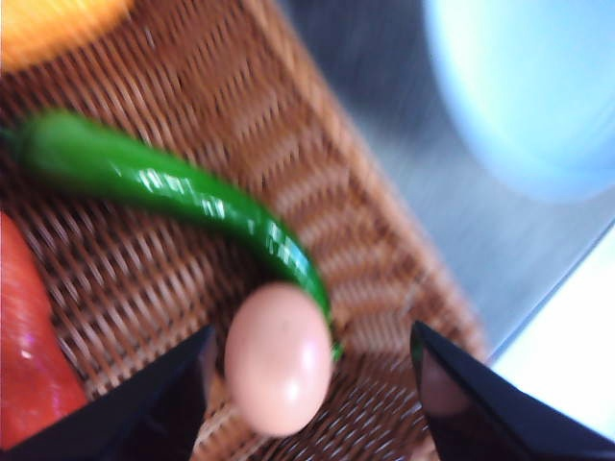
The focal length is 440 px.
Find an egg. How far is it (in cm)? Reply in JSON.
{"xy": [280, 358], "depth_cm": 16.6}
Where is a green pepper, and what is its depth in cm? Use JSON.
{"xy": [184, 192], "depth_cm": 17.4}
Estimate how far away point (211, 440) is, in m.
0.197
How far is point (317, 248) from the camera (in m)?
0.214
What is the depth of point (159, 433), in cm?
8.7
